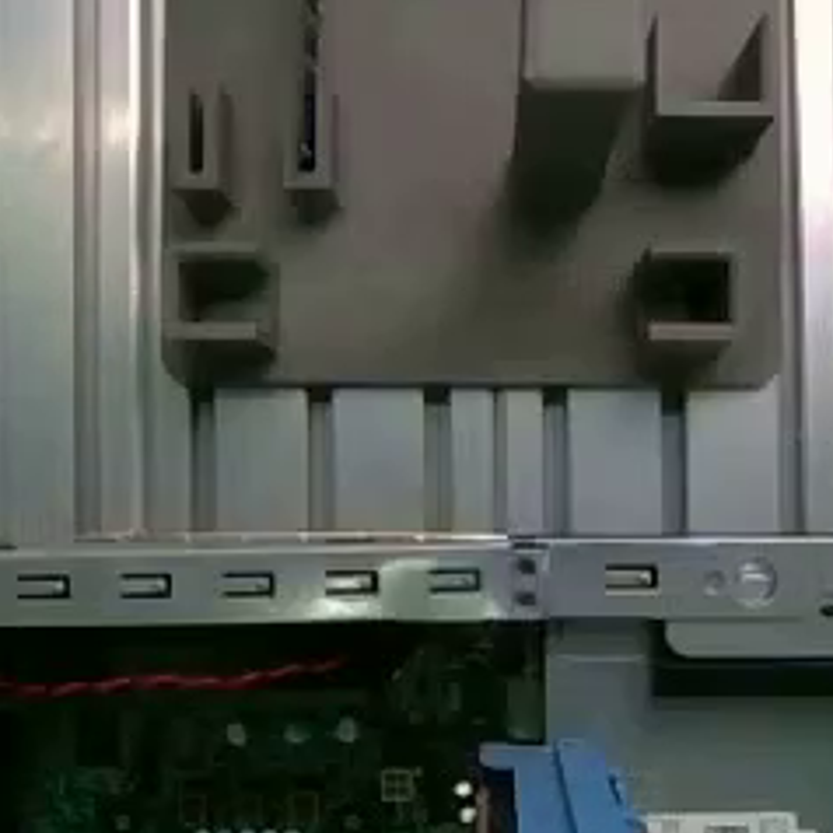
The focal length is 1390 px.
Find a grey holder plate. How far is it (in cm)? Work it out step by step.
Pixel: (481, 162)
Endpoints: (166, 54), (785, 54)
Size in the image = 785 - 166 = 619 px
Physical size ≈ 20.2 cm
Depth = focal length * physical size / size in the image = 1390 * 20.2 / 619 = 45.4 cm
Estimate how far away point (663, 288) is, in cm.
44.6
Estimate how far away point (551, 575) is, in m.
0.298
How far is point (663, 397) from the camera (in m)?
0.468
